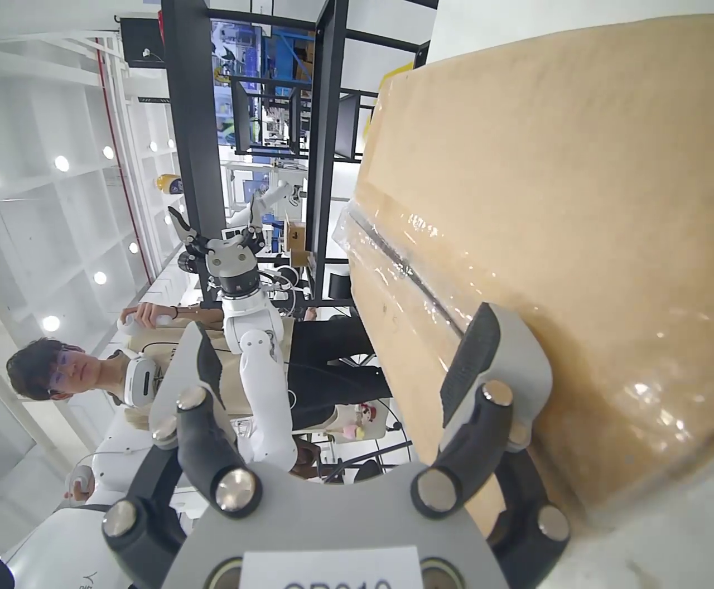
Question: What's the camera depth reading for the spot at (542, 61) in centimeters?
Answer: 9.4cm

Question: Find the real distance, not the image one, between the spot at (491, 316) and the spot at (288, 336). Report lengths in centimeters.
Answer: 86.3cm

Question: How far away does the spot at (184, 17) sit from the point where this was shot in centimeters?
Answer: 49.3cm

Question: Compute the norm of the vector from the spot at (463, 208) to the spot at (542, 61). Report lengths in centimeters.
Answer: 6.4cm

Question: How much more depth does the spot at (288, 336) have than the spot at (491, 316) in centimeters?
Answer: 80.8cm

Question: The spot at (184, 17) and the spot at (612, 558): distance in centimeters?
Answer: 87.5cm

Question: depth check: the spot at (463, 208) vs the spot at (207, 455), which is farther
Answer: the spot at (463, 208)

Question: How far into the scene is the spot at (612, 558), counting from the camera in centimeters?
Answer: 7.3cm

